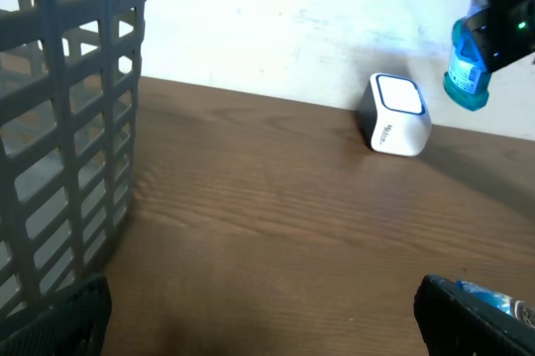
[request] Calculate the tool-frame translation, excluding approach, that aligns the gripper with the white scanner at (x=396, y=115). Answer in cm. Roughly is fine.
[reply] Shift 20 centimetres to the right and 5 centimetres down.
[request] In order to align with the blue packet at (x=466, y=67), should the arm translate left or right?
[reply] I'd say right.
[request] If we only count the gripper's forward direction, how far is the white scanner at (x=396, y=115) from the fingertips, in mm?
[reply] Something like 390 millimetres.
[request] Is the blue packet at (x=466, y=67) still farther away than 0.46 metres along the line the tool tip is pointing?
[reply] nope
